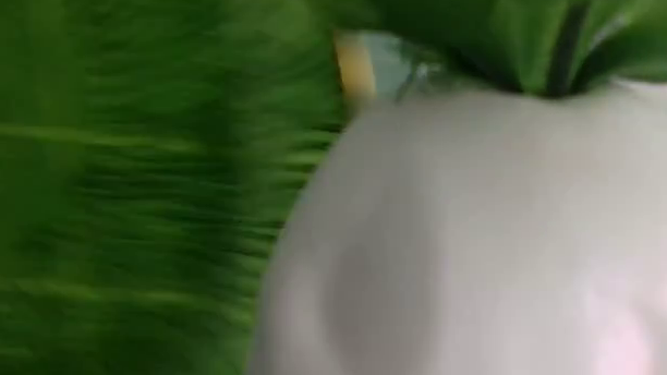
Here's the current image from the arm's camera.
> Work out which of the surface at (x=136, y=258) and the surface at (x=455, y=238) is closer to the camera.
The surface at (x=455, y=238).
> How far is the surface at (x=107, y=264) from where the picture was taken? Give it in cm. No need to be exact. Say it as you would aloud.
Twenty-six centimetres.
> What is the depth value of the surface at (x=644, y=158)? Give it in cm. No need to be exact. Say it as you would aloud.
Nine centimetres.
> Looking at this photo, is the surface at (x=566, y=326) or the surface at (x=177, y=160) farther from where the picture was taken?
The surface at (x=177, y=160).
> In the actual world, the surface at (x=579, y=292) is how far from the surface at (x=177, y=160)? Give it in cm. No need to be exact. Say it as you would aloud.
Eighteen centimetres.
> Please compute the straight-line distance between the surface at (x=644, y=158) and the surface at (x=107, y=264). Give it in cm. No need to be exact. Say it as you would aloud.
Nineteen centimetres.
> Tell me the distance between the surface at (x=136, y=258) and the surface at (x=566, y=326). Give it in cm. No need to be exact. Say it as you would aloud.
Nineteen centimetres.
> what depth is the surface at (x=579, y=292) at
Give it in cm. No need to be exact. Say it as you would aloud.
Eight centimetres.
